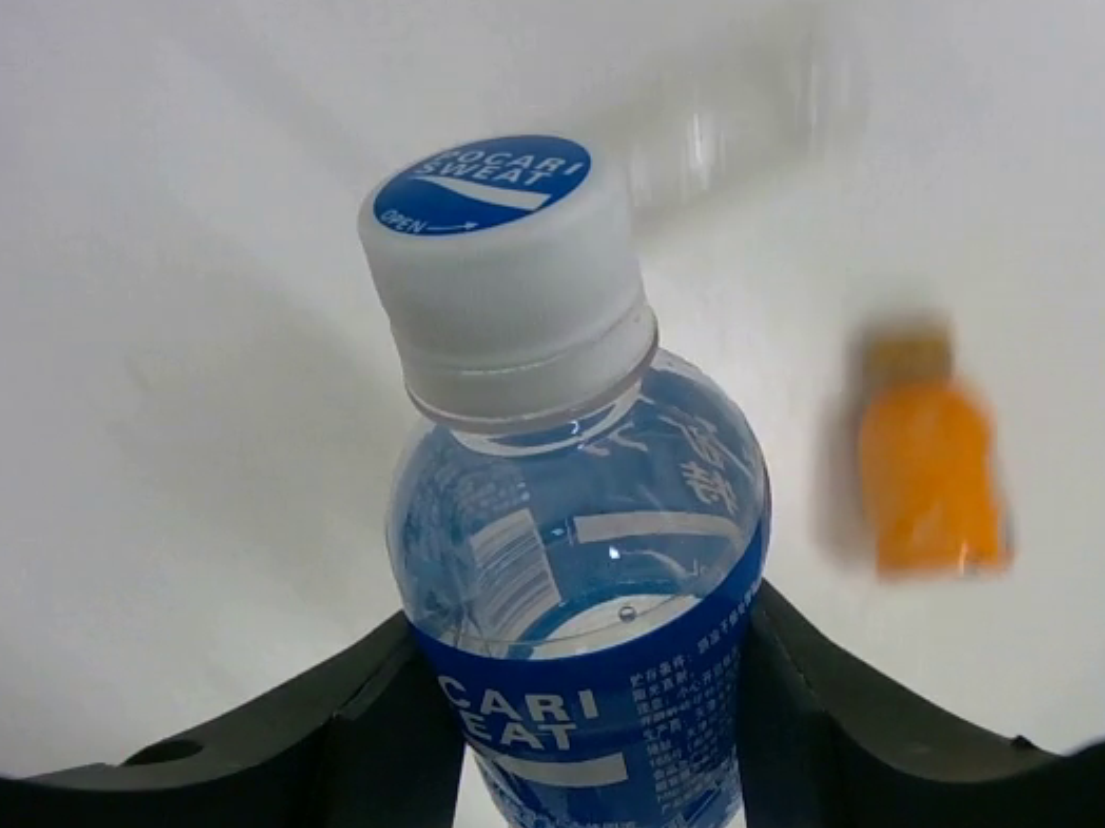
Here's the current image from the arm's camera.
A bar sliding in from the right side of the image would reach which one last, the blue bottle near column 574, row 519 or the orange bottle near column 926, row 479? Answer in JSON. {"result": "the blue bottle"}
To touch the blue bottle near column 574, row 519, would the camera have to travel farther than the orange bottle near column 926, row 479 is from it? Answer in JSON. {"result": "no"}
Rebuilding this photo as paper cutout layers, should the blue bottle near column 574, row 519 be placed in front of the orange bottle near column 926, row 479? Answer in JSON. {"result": "yes"}
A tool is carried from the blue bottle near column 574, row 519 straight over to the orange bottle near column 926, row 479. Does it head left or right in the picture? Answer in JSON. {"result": "right"}
